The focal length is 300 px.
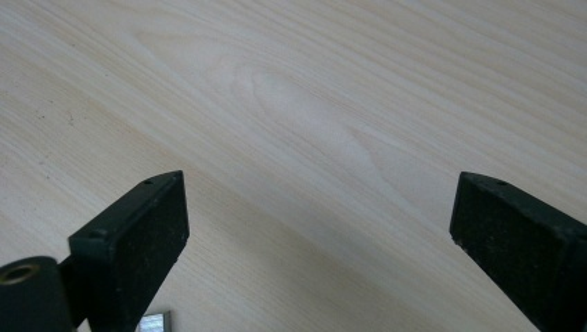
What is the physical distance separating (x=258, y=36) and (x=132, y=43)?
0.085 metres

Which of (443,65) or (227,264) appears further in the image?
(443,65)

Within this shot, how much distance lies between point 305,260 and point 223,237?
0.047 meters

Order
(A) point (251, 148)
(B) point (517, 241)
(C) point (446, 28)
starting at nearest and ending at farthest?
(B) point (517, 241) < (A) point (251, 148) < (C) point (446, 28)

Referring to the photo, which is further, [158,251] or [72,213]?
[72,213]

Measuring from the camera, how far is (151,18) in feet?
0.675

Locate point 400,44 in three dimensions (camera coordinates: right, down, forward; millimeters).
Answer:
(71, -80, 198)

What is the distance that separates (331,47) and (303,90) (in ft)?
0.120

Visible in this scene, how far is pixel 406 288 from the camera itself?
0.158 metres

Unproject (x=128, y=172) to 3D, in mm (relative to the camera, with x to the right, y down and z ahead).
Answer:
(-97, 4, 176)

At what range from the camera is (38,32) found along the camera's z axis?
204 mm

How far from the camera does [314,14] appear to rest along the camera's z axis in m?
0.205

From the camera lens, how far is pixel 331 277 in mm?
160

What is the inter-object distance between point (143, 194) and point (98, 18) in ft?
0.640

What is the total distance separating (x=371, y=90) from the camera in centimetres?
18.9

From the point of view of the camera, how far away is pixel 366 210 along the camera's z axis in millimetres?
169

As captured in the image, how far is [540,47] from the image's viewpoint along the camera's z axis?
7.76 inches

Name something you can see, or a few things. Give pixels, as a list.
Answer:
- block [152,323]
